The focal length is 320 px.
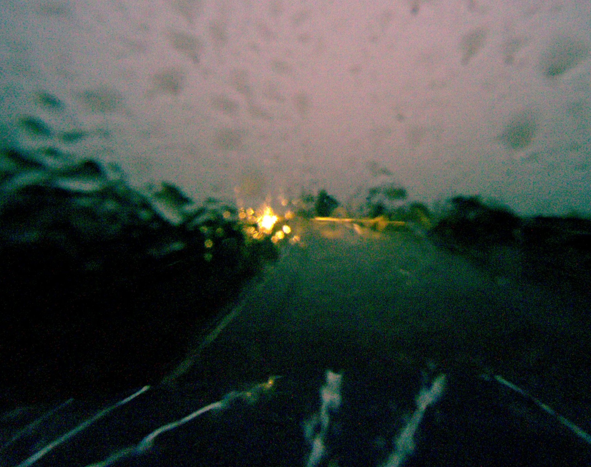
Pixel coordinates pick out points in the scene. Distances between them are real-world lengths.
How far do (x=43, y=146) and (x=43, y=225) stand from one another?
33.2m

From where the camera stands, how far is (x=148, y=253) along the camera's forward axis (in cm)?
727

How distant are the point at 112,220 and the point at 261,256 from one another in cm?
639

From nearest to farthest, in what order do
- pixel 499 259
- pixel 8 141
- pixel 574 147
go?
1. pixel 574 147
2. pixel 499 259
3. pixel 8 141

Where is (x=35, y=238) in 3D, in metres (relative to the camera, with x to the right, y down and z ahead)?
(-3.44, 0.04, 4.80)

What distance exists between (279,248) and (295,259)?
3.62 m

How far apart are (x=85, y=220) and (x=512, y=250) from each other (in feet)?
39.2

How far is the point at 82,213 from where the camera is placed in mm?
5686

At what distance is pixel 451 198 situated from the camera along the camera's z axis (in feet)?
83.1

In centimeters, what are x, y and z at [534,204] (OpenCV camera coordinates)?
(197, -23, 236)

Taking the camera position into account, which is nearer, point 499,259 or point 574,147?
point 574,147

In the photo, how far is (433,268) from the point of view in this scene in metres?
8.43

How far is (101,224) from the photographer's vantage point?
6.13m

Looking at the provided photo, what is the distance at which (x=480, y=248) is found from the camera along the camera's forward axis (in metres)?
11.4

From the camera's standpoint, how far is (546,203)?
2.37 m

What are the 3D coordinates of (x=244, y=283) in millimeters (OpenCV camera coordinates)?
(-1163, 1202, 8016)

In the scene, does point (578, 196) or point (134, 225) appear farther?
point (134, 225)

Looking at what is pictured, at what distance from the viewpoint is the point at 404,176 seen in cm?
277

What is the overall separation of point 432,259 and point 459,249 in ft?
9.30

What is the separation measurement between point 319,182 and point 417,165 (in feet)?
2.93

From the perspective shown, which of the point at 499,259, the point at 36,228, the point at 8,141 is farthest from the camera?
the point at 8,141

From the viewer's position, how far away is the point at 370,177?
3129 millimetres

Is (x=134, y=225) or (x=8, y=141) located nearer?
(x=134, y=225)
